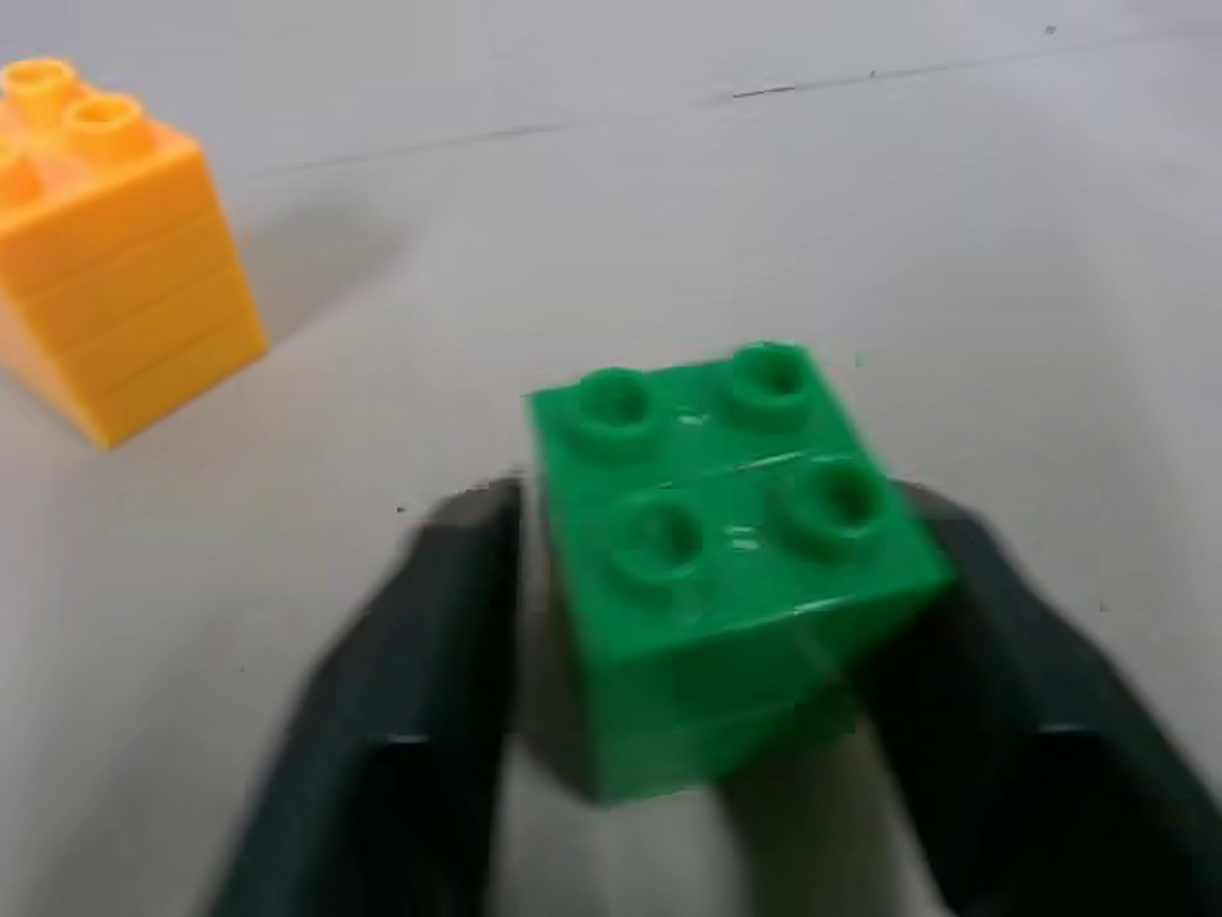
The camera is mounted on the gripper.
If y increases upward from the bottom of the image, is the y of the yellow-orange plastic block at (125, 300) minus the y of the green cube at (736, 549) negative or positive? Positive
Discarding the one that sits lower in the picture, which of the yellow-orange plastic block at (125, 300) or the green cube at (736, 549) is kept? The yellow-orange plastic block
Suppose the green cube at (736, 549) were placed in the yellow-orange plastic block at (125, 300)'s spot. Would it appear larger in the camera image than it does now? No
